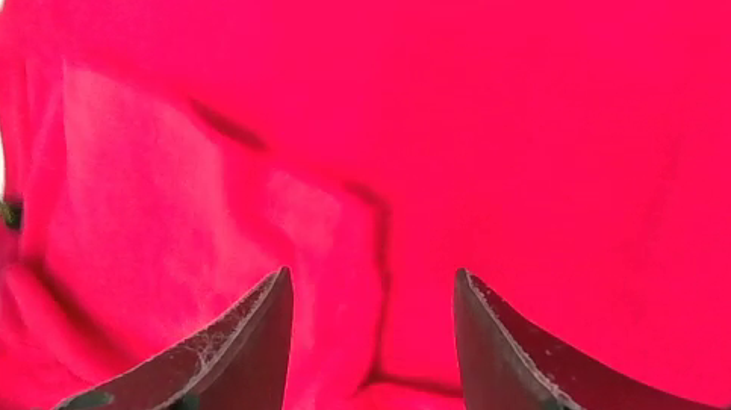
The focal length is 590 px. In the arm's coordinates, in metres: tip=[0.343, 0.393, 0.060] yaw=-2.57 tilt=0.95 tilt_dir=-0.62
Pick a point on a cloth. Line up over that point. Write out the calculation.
Cloth: pixel (557, 68)
Going straight down, the gripper lands at: (438, 268)
Offset right in the picture ≈ 0.038 m
Offset up in the picture ≈ 0.060 m
Picture right, in the arm's axes = (cos(yaw), sin(yaw)) = (cos(-2.57), sin(-2.57)) = (-0.841, -0.541)
Picture up, in the arm's axes = (-sin(yaw), cos(yaw)) = (0.541, -0.841)
Move = offset right × picture right + offset up × picture up = 0.038 × (-0.841, -0.541) + 0.060 × (0.541, -0.841) = (0.001, -0.071) m
Target = tip + move = (0.343, 0.393) + (0.001, -0.071) = (0.344, 0.322) m
Length of the move = √(0.001² + (-0.071)²) = 0.071 m
Already lined up (within 0.02 m)? 0.071 ≥ 0.02, so no
